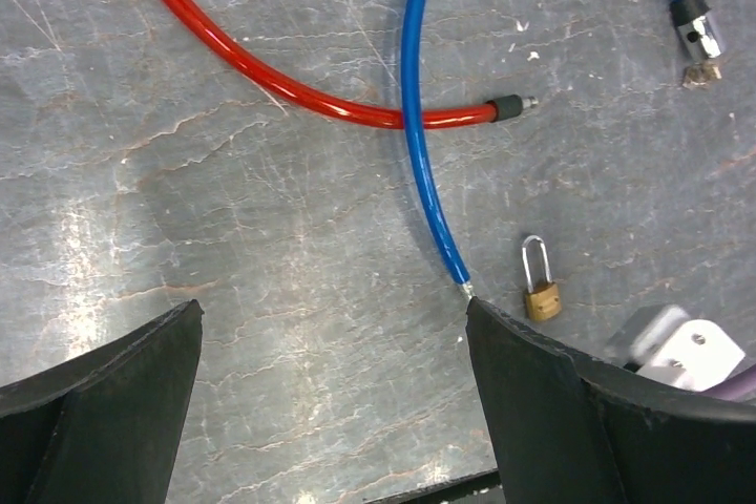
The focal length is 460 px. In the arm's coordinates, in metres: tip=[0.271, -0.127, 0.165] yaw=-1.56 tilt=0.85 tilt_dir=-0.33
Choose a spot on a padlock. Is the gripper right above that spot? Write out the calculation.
Padlock: pixel (541, 297)
Going straight down, the gripper lands at: (249, 260)
Error right in the image ≈ 0.242 m
Error up in the image ≈ -0.041 m
Image right, in the arm's axes = (cos(yaw), sin(yaw)) = (cos(-1.56), sin(-1.56)) = (0.011, -1.000)
Image up, in the arm's axes = (-sin(yaw), cos(yaw)) = (1.000, 0.011)
Move = error right × image right + error up × image up = 0.242 × (0.011, -1.000) + (-0.041) × (1.000, 0.011) = (-0.038, -0.242) m
New position = tip + move = (0.271, -0.127) + (-0.038, -0.242) = (0.233, -0.369) m
Distance to move = √((-0.038)² + (-0.242)²) = 0.245 m
Lined up (within 0.02 m)? 0.245 ≥ 0.02, so no
